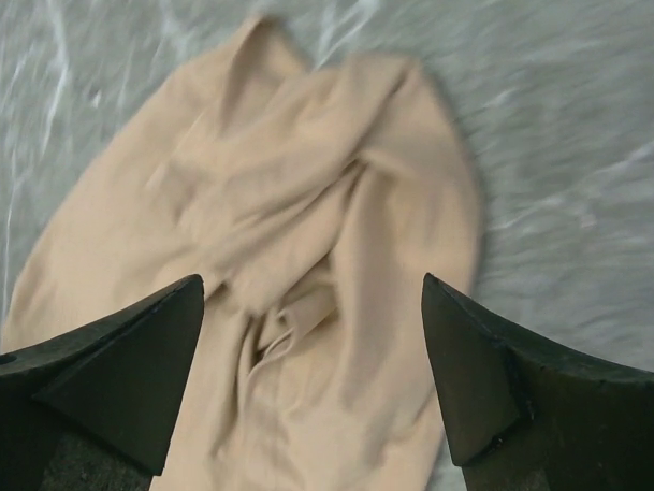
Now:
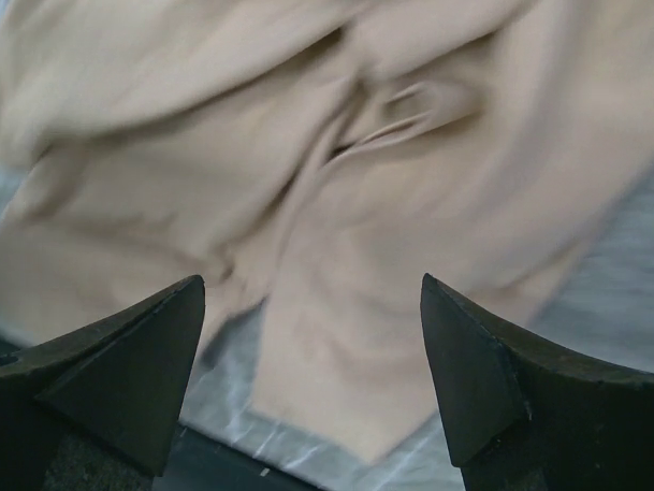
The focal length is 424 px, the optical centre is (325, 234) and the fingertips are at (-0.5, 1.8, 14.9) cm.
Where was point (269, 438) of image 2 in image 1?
out of view
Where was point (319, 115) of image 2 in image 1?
[234, 338]
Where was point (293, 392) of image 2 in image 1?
out of view
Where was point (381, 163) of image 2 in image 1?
[287, 360]
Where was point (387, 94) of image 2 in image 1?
[272, 314]
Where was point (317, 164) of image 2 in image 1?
[244, 373]
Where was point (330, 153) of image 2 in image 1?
[252, 359]
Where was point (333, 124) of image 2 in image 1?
[246, 340]
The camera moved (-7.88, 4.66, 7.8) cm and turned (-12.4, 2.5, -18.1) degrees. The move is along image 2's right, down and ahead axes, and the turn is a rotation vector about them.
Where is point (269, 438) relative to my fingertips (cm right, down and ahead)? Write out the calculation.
Same point in image 1: out of view, so can't triangulate
Estimated depth: about 27.7 cm
Right of the camera: about -3.7 cm
Down from the camera: about 13.5 cm
Offset = (right, down, depth) - fingertips = (-3.7, 13.5, 27.7) - (-0.5, 1.8, 14.9) = (-3.2, 11.7, 12.8) cm
Between the fingers? no
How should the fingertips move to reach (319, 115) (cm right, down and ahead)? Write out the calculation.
Same point in image 1: (234, 338)
Lens distortion: small
Corrected for the turn = (234, 338) rotated by (12.4, -2.5, 18.1) degrees = (203, 211)
Disparity in x = 203 - 319 = -116 px
Pixels from centre = 203 - 325 = -122 px
Depth = (focal length * move right - pixels from centre * move ahead) / disparity = (424 * (-7.88) - (-122) * 7.8) / (-116) = (-3341.12 - (-951.6)) / (-116) = -2389.52 / (-116) = 20.6 cm
Right of the camera = (x - centre x) * depth / focal length = (319 - 325) * 20.6 / 424 = -0.3 cm
Down from the camera = (y - centre y) * depth / focal length = (115 - 234) * 20.6 / 424 = -5.8 cm
Offset = (right, down, depth) - fingertips = (-0.3, -5.8, 20.6) - (-0.5, 1.8, 14.9) = (0.2, -7.6, 5.7) cm
Between the fingers? no
